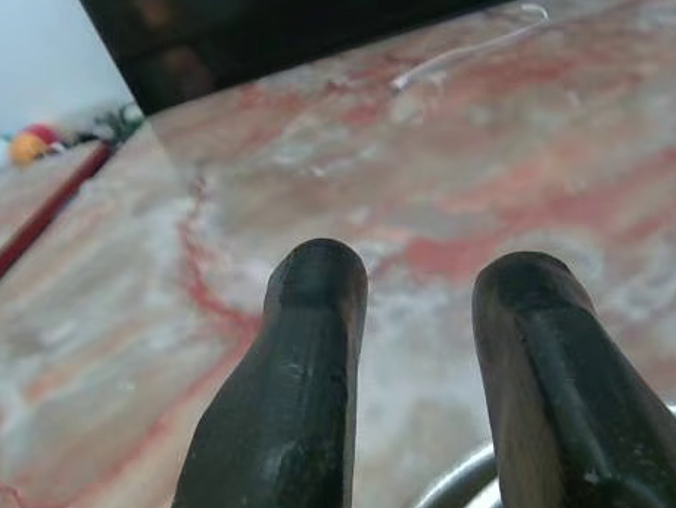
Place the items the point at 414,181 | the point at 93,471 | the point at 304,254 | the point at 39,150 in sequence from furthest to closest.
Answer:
the point at 39,150 → the point at 414,181 → the point at 93,471 → the point at 304,254

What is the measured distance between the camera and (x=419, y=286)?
1.147 ft

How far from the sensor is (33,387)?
16.02 inches

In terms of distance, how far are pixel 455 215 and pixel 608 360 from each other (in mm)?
334

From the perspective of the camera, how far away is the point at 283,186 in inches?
20.80

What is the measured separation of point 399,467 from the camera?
0.257 m

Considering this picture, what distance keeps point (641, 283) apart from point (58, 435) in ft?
1.092

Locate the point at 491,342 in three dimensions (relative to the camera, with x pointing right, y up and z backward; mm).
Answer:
(24, -14, -93)

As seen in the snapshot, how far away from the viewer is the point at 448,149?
0.479 m

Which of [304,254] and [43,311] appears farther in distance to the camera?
[43,311]

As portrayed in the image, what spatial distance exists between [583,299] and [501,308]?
0.012 metres

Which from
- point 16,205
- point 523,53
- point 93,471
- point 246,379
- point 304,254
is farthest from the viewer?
point 16,205

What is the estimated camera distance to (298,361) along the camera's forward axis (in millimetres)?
69

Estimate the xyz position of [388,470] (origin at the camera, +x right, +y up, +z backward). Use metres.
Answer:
(0.021, -0.094, -0.258)

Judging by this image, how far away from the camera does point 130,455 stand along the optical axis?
32.1cm

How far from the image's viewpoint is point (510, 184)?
0.404 meters

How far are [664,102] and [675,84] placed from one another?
0.031m

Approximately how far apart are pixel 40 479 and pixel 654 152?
414 millimetres

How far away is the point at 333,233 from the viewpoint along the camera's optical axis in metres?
0.431

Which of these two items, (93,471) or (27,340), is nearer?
(93,471)

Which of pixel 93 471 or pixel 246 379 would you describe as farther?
pixel 93 471

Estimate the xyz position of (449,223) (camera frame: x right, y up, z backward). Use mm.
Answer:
(73, 20, -391)

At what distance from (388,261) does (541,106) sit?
213 millimetres
